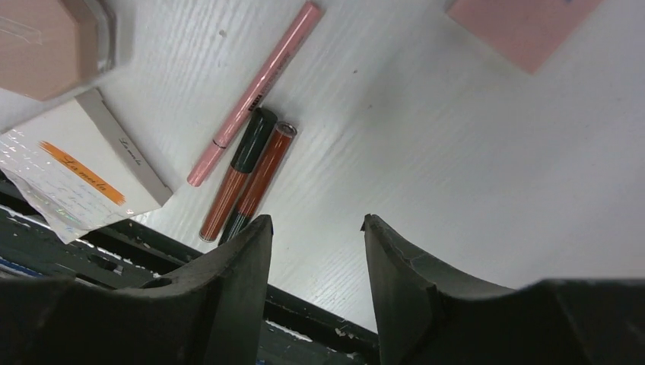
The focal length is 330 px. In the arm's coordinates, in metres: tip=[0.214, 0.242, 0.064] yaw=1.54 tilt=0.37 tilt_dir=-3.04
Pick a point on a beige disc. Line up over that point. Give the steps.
Beige disc: at (50, 46)
Going straight down, the gripper lands at: (323, 162)
Offset right in the picture ~ -0.121 m
Offset up in the picture ~ 0.069 m
Picture right, in the arm's axes = (cos(yaw), sin(yaw)) = (cos(1.54), sin(1.54)) = (0.031, 1.000)
Picture up, in the arm's axes = (-sin(yaw), cos(yaw)) = (-1.000, 0.031)
Move = offset right * picture right + offset up * picture up = -0.121 * (0.031, 1.000) + 0.069 * (-1.000, 0.031) = (-0.073, -0.119) m
New position = tip + move = (0.214, 0.242) + (-0.073, -0.119) = (0.141, 0.123) m
Length of the move = sqrt((-0.073)**2 + (-0.119)**2) = 0.140 m
Lined up already (within 0.02 m)? 0.140 >= 0.02, so no
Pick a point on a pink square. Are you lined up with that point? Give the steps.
Pink square: at (525, 23)
Going straight down, the gripper lands at: (323, 162)
Offset right in the picture ~ 0.091 m
Offset up in the picture ~ 0.079 m
Picture right, in the arm's axes = (cos(yaw), sin(yaw)) = (cos(1.54), sin(1.54)) = (0.031, 1.000)
Picture up, in the arm's axes = (-sin(yaw), cos(yaw)) = (-1.000, 0.031)
Move = offset right * picture right + offset up * picture up = 0.091 * (0.031, 1.000) + 0.079 * (-1.000, 0.031) = (-0.076, 0.093) m
New position = tip + move = (0.214, 0.242) + (-0.076, 0.093) = (0.138, 0.335) m
Length of the move = sqrt((-0.076)**2 + 0.093**2) = 0.120 m
Lined up (within 0.02 m)? 0.120 >= 0.02, so no
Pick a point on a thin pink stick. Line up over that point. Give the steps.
Thin pink stick: at (255, 91)
Going straight down, the gripper lands at: (323, 162)
Offset right in the picture ~ -0.035 m
Offset up in the picture ~ 0.045 m
Picture right, in the arm's axes = (cos(yaw), sin(yaw)) = (cos(1.54), sin(1.54)) = (0.031, 1.000)
Picture up, in the arm's axes = (-sin(yaw), cos(yaw)) = (-1.000, 0.031)
Move = offset right * picture right + offset up * picture up = -0.035 * (0.031, 1.000) + 0.045 * (-1.000, 0.031) = (-0.046, -0.034) m
New position = tip + move = (0.214, 0.242) + (-0.046, -0.034) = (0.168, 0.208) m
Length of the move = sqrt((-0.046)**2 + (-0.034)**2) = 0.057 m
Lined up already (within 0.02 m)? 0.057 >= 0.02, so no
